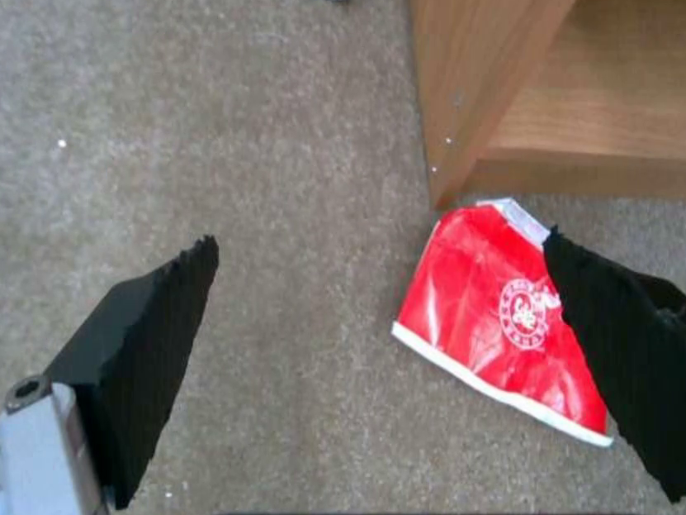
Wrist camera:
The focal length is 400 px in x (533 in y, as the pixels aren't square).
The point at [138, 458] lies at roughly 0.079 m from the camera.
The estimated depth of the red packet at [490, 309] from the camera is 0.281 m.
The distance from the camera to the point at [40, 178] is 0.289 m.
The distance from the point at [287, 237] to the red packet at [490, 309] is 0.152 m.
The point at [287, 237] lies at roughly 0.304 m from the camera.
